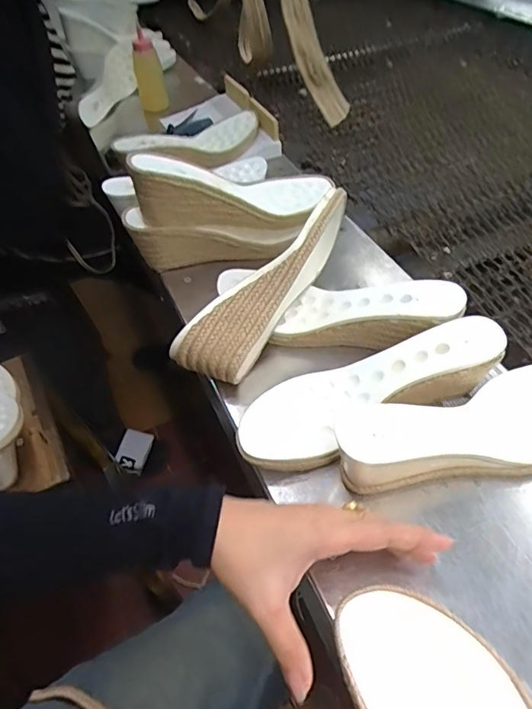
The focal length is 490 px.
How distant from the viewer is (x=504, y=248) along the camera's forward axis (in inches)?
24.58

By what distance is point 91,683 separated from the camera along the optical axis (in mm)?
480

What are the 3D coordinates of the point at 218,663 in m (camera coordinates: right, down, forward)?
(-0.049, 0.317, 0.498)

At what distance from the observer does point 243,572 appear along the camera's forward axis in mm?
286

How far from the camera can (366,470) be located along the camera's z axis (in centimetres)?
37.6

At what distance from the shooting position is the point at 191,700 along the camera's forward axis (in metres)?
0.453

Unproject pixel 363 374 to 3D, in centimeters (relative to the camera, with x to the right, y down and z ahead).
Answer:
(8.7, 1.8, 43.7)

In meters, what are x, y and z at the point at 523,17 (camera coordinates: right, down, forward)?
(0.614, -0.803, 1.155)

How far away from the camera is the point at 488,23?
1187 mm

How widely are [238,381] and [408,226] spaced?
0.352 meters

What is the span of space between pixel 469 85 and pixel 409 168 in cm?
35.4

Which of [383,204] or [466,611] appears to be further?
[383,204]

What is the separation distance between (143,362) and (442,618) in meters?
1.194

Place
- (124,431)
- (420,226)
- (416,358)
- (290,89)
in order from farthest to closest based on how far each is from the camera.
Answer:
(124,431), (290,89), (420,226), (416,358)

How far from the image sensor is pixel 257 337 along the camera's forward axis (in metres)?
0.454

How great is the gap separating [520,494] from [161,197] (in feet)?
1.432

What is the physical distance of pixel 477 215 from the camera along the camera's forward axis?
673 mm

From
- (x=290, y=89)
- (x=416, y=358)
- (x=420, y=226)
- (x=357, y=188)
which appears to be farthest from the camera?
(x=290, y=89)

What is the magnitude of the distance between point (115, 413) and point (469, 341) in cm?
102.8

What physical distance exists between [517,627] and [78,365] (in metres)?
1.029

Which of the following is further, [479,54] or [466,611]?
[479,54]

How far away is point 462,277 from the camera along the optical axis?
59.5cm

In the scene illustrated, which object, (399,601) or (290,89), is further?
(290,89)
